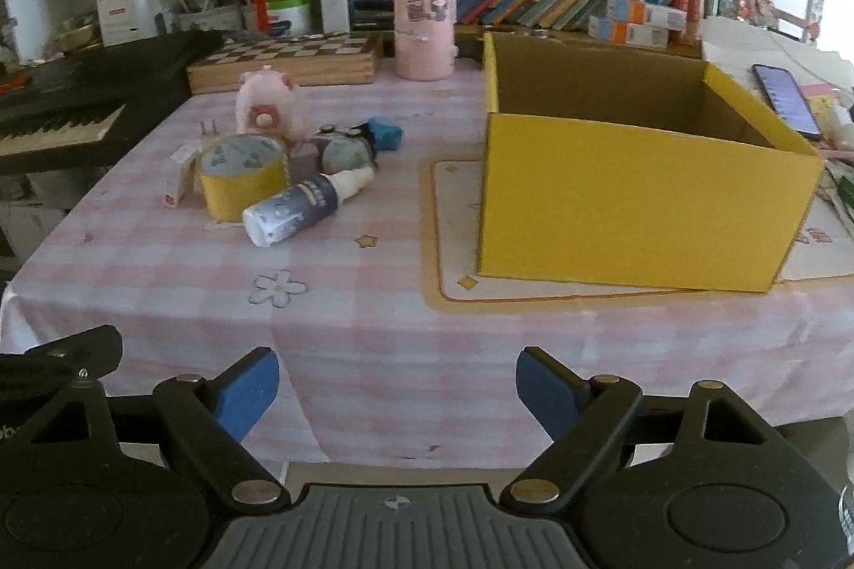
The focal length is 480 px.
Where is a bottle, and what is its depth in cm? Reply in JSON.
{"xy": [279, 217], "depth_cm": 34.2}
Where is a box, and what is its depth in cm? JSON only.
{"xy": [638, 168], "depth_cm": 24.7}
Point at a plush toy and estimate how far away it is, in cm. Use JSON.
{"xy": [269, 102], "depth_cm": 40.1}
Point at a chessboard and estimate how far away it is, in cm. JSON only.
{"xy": [335, 56], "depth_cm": 62.4}
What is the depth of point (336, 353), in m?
0.299
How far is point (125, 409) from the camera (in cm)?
7.6
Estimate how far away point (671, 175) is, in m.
0.245
